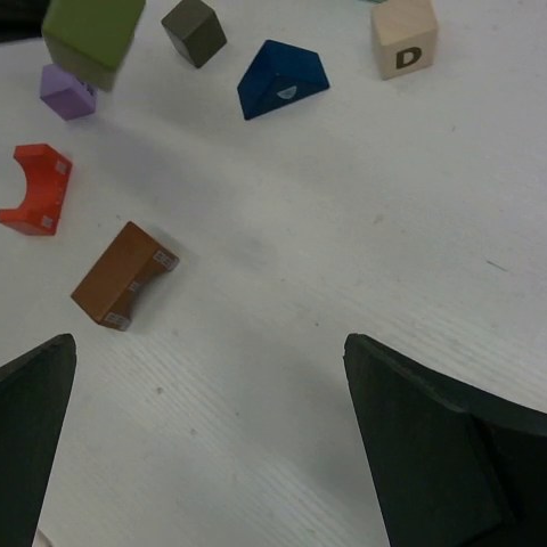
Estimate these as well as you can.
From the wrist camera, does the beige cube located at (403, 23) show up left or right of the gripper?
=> Right
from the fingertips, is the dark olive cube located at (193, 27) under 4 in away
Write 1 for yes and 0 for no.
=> 0
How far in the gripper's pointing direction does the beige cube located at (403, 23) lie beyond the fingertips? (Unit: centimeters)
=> 18.2 cm
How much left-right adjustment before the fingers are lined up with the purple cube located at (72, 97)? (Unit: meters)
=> Left: 0.106 m
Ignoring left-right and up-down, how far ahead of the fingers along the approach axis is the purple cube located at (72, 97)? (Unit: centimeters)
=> 23.3 cm
